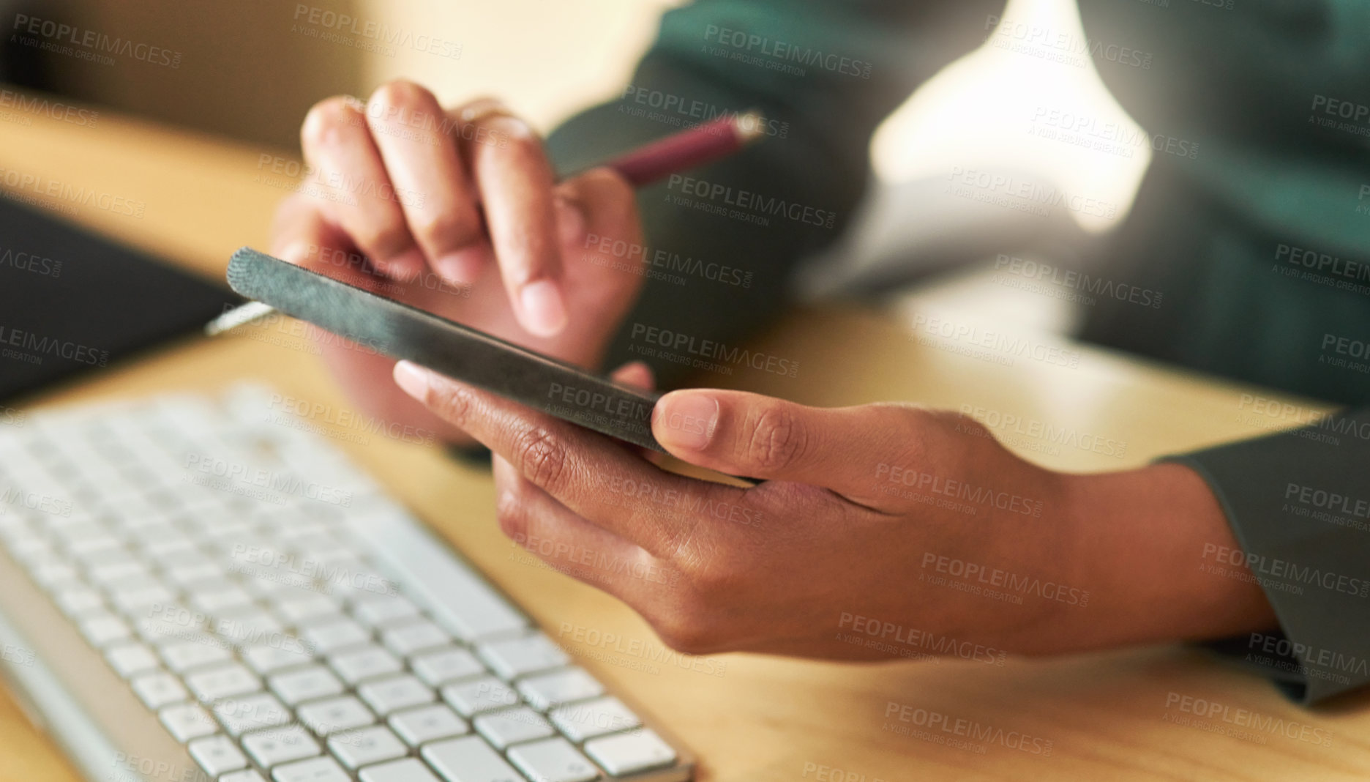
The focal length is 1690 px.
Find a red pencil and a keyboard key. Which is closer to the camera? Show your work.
Red pencil: pixel (628, 165), depth ≈ 54.1 cm
Keyboard key: pixel (593, 718), depth ≈ 38.9 cm
Compare the depths: 38.9 < 54.1
Closer: keyboard key
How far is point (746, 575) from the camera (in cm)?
36.8
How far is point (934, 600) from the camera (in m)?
0.398
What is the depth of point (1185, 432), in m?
0.566
